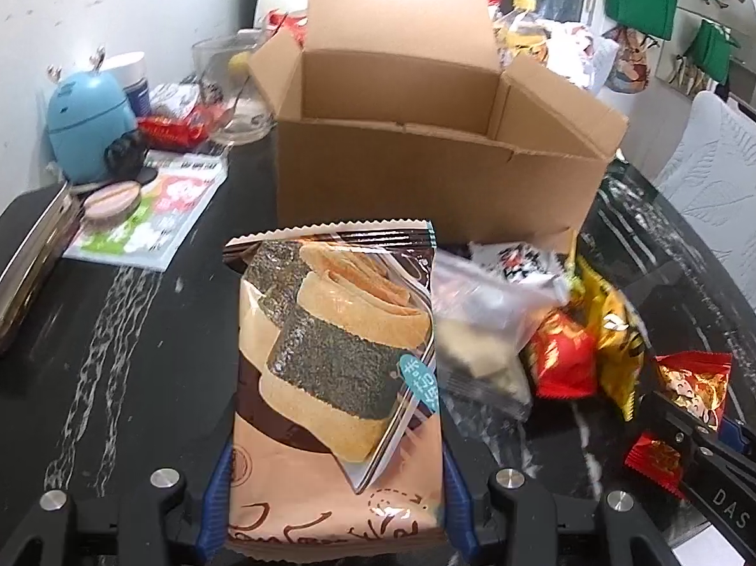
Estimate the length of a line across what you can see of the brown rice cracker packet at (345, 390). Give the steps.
Physical size ≈ 5.1 cm
Endpoints: (237, 392), (437, 390)
Size in the image = √((437 − 237)² + (392 − 390)²) = 200 px
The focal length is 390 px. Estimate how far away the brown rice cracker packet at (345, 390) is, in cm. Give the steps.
Depth = focal length × physical size ÷ size in the image = 390 × 5.1 ÷ 200 = 9.9 cm
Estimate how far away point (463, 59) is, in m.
0.37
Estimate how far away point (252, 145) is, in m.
0.38
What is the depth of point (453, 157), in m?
0.21
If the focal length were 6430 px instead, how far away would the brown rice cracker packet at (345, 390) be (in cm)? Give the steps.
Depth = focal length × physical size ÷ size in the image = 6430 × 5.1 ÷ 200 = 164.0 cm
